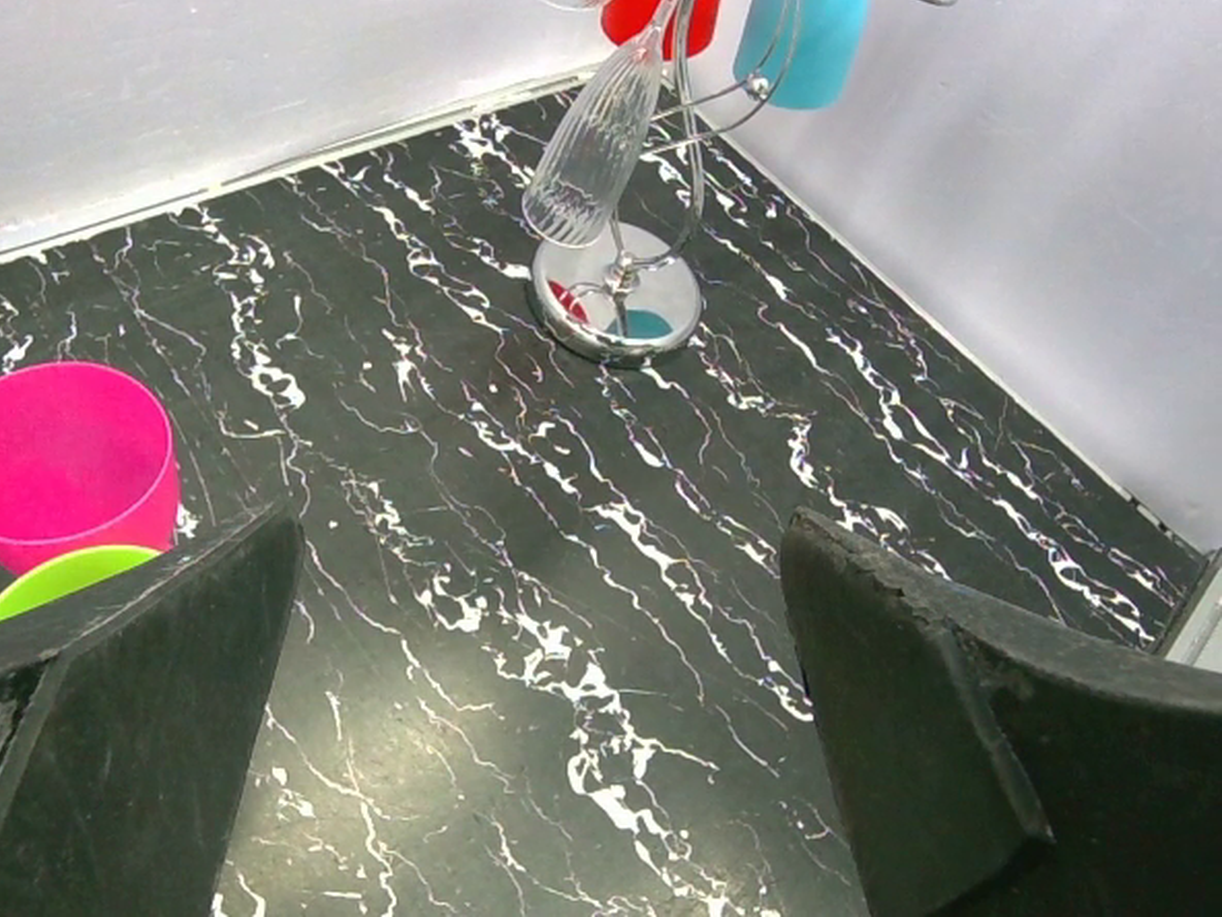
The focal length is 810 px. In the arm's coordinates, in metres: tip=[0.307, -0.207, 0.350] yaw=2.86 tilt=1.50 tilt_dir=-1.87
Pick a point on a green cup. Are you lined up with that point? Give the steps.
Green cup: at (87, 560)
Going straight down, the gripper lands at: (376, 833)
Error right in the picture ≈ -0.127 m
Error up in the picture ≈ 0.059 m
Picture right, in the arm's axes = (cos(yaw), sin(yaw)) = (cos(2.86), sin(2.86)) = (-0.961, 0.278)
Picture up, in the arm's axes = (-sin(yaw), cos(yaw)) = (-0.278, -0.961)
Move = error right × picture right + error up × picture up = -0.127 × (-0.961, 0.278) + 0.059 × (-0.278, -0.961) = (0.106, -0.092) m
Target = tip + move = (0.307, -0.207) + (0.106, -0.092) = (0.413, -0.299) m
Distance to move = √(0.106² + (-0.092)²) = 0.140 m
Lined up (within 0.02 m)? 0.140 ≥ 0.02, so no
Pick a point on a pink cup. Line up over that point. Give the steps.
Pink cup: at (54, 461)
Going straight down, the gripper lands at: (376, 833)
Error right in the picture ≈ -0.172 m
Error up in the picture ≈ 0.125 m
Picture right, in the arm's axes = (cos(yaw), sin(yaw)) = (cos(2.86), sin(2.86)) = (-0.961, 0.278)
Picture up, in the arm's axes = (-sin(yaw), cos(yaw)) = (-0.278, -0.961)
Move = error right × picture right + error up × picture up = -0.172 × (-0.961, 0.278) + 0.125 × (-0.278, -0.961) = (0.131, -0.168) m
Target = tip + move = (0.307, -0.207) + (0.131, -0.168) = (0.438, -0.375) m
Distance to move = √(0.131² + (-0.168)²) = 0.213 m
Lined up before moving (within 0.02 m)? 0.213 ≥ 0.02, so no
